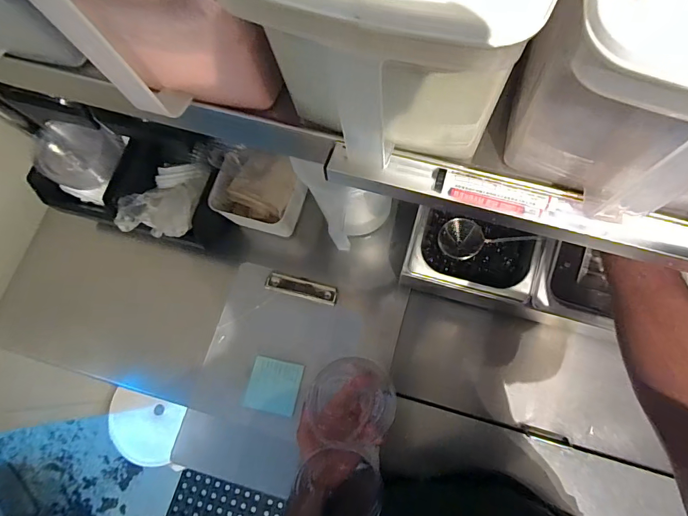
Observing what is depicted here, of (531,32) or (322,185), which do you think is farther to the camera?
(322,185)

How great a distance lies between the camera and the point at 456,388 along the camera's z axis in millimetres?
608

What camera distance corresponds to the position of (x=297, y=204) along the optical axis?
2.139 feet

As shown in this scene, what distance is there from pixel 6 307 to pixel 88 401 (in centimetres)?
36.9

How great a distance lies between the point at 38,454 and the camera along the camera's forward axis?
133.2cm

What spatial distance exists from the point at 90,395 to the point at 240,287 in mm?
556

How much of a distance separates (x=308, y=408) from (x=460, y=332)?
0.25 metres

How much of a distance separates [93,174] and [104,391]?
1.991 ft

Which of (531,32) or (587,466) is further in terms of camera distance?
(587,466)

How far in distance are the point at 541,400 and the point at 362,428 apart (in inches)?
11.09

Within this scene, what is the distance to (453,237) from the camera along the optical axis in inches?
23.09

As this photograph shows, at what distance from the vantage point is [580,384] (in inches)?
23.58

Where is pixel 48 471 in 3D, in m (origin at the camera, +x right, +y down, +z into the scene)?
(-0.887, 0.646, 1.325)

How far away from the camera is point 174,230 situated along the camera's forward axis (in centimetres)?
57.7

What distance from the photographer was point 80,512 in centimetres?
129.7

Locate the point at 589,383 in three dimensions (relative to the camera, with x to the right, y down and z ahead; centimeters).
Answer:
(37.8, 19.3, 59.7)

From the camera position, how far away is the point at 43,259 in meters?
0.72

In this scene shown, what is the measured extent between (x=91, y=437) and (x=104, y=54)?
1.46m

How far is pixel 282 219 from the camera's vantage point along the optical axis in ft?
2.00

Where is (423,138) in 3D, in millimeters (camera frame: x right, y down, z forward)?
(63, -94, 315)

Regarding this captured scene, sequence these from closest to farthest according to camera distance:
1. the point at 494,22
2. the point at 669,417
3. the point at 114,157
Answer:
the point at 494,22
the point at 669,417
the point at 114,157

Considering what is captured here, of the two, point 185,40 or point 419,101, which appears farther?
point 185,40

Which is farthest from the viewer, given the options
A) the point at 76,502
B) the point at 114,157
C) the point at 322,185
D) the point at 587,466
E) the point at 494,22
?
the point at 76,502
